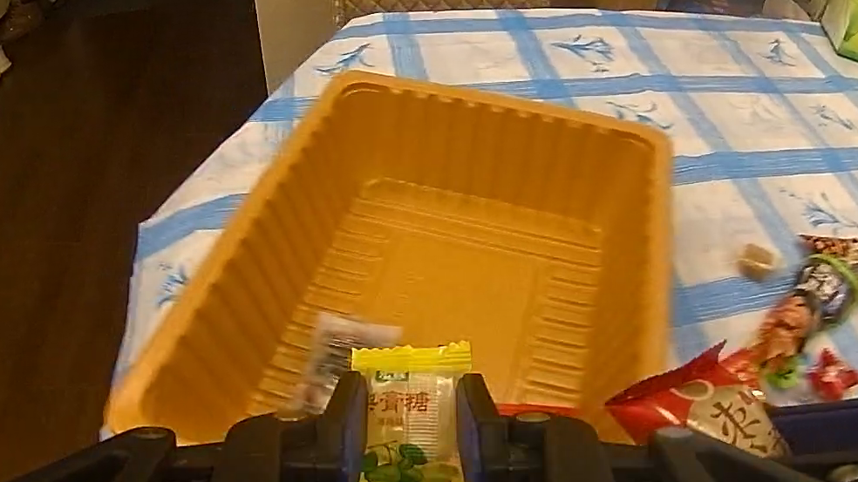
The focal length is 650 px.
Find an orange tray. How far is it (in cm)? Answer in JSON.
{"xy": [510, 226], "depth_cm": 39.8}
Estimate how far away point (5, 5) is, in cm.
215.9
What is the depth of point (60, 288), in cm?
130.4
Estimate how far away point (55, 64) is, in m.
2.02
